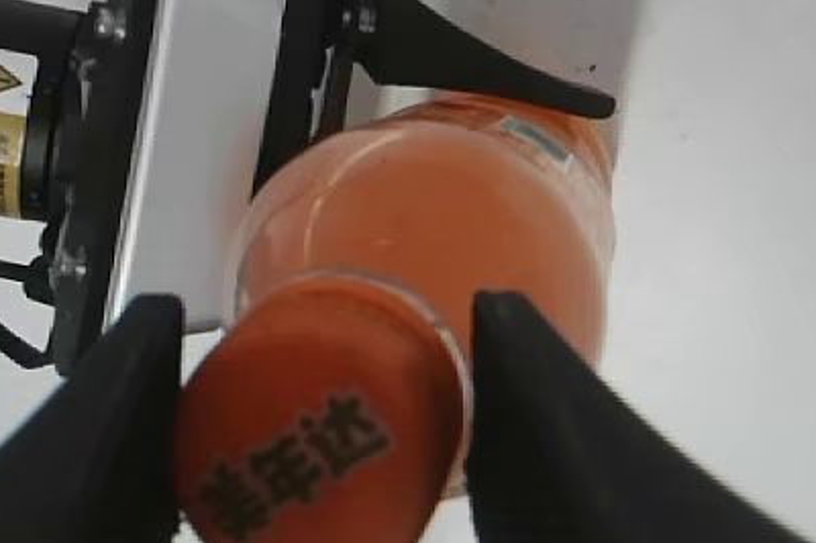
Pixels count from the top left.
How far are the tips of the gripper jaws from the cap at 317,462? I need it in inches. 0.8
